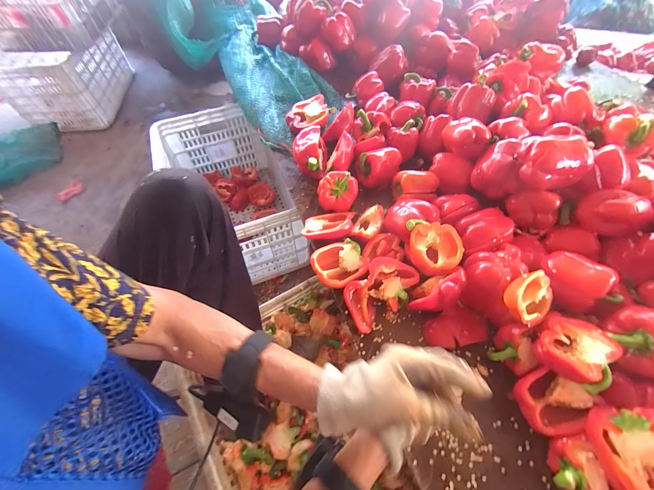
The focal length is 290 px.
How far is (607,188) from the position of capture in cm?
49.1

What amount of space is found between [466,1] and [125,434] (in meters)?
1.37

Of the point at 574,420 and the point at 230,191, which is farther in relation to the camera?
the point at 230,191

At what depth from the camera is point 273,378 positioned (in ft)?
0.91

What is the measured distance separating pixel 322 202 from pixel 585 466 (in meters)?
0.53

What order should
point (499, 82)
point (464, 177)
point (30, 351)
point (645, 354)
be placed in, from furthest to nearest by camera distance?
point (499, 82), point (464, 177), point (645, 354), point (30, 351)

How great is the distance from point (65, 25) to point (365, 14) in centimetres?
107.8

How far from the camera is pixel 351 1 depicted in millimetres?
851

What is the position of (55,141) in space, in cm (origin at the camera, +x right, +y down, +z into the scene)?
(-112.5, -42.9, 118.7)

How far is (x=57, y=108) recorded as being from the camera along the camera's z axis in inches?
46.44

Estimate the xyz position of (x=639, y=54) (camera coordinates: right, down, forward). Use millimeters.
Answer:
(1259, -769, 1153)

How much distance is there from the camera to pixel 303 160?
606 millimetres

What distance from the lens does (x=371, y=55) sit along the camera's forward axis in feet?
2.75

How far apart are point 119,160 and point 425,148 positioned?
1.27m

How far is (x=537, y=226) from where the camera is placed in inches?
20.75

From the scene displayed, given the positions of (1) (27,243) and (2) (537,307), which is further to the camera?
(2) (537,307)

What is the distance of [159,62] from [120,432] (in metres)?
1.83

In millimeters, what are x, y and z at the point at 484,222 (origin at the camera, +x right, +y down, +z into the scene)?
(280, -41, 507)

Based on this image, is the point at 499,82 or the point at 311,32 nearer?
the point at 499,82

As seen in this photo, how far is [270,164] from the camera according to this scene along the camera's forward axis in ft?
3.73

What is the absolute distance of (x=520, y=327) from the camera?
418mm

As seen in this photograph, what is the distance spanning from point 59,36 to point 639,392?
1.82m

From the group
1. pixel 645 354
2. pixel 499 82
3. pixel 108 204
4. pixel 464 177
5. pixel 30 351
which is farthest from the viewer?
pixel 108 204
